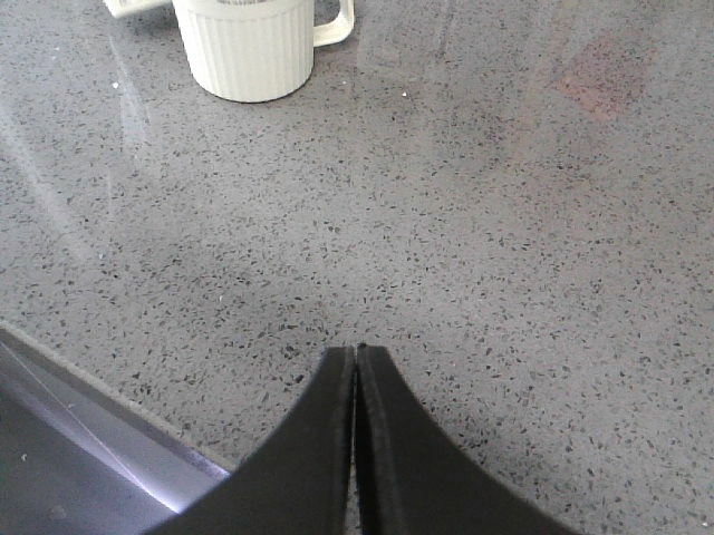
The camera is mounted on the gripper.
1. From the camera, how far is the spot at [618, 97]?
350 mm
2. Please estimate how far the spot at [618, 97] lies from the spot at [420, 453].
342 mm
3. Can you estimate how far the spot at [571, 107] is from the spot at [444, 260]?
149 mm
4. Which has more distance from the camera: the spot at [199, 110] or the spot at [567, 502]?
The spot at [199, 110]
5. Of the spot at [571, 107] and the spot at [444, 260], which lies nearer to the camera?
The spot at [444, 260]
